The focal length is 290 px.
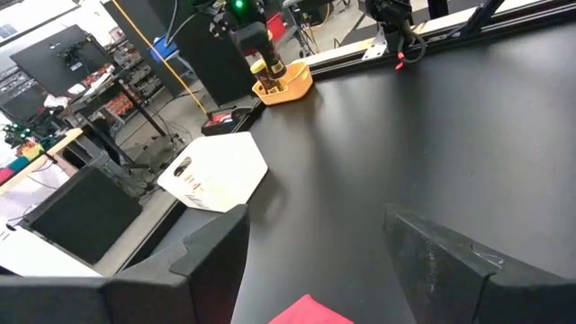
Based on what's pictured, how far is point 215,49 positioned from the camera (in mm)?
2945

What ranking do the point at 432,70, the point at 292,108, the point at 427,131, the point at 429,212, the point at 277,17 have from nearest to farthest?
the point at 429,212 → the point at 427,131 → the point at 432,70 → the point at 292,108 → the point at 277,17

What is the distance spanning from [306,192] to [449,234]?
0.40 meters

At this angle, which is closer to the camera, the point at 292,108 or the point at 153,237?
the point at 153,237

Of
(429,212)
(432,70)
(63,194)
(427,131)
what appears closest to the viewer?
(429,212)

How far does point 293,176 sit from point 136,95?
3.45 m

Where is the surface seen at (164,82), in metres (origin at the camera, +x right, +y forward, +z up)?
(-2.044, 4.691, 1.333)

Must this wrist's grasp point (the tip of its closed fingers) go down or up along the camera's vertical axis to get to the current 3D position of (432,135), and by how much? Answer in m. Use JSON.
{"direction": "up", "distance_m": 0.063}

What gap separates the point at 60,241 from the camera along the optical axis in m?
2.20

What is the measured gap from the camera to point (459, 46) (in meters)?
0.57

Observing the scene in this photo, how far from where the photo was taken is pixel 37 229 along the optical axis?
82.33 inches

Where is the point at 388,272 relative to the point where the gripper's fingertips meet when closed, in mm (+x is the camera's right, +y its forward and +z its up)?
(96, 205, -97)

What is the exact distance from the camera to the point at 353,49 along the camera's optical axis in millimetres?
795

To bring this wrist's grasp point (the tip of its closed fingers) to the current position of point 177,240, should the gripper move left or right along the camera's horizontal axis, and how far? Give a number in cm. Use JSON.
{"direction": "left", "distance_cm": 22.5}

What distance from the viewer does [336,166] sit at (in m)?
0.49

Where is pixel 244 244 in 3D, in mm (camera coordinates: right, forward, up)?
(-15, 96, -26)

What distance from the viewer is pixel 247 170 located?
1.755 ft

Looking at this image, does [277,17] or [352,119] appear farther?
[277,17]

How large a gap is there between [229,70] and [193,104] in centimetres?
150.7

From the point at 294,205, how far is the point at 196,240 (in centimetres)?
39.7

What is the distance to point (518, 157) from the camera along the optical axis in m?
0.34

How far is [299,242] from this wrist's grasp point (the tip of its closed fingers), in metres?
0.31

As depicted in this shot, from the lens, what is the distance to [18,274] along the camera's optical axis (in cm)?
110.5

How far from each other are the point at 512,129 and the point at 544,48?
194 mm

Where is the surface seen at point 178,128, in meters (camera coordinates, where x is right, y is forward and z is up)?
(-1.451, 3.770, 0.474)

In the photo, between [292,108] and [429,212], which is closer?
[429,212]

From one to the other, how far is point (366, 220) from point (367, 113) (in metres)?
0.25
